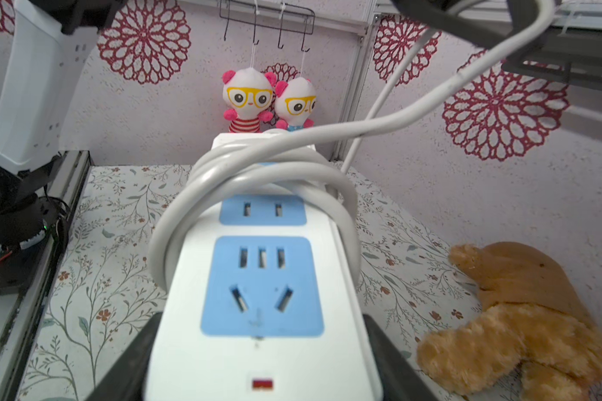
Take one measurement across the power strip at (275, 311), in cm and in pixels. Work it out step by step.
Real size ≈ 5.2 cm
Opposite edges: (163, 311), (360, 311)
Size in the image = 360 - 163 = 197 px
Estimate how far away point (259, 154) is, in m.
0.103
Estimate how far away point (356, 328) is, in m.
0.074
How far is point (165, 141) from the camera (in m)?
0.785
